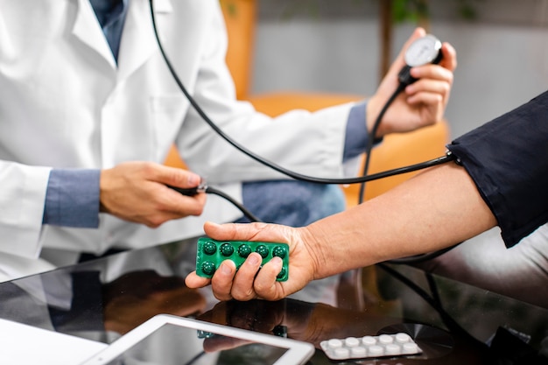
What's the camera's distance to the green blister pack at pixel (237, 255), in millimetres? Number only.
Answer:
959
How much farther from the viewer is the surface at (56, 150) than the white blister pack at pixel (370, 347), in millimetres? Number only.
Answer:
385
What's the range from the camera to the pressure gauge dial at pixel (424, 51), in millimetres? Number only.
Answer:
1253
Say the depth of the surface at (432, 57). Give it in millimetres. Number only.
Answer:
1241
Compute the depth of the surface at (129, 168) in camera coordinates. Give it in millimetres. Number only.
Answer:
1173
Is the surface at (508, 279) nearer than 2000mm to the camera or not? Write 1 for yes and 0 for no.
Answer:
1
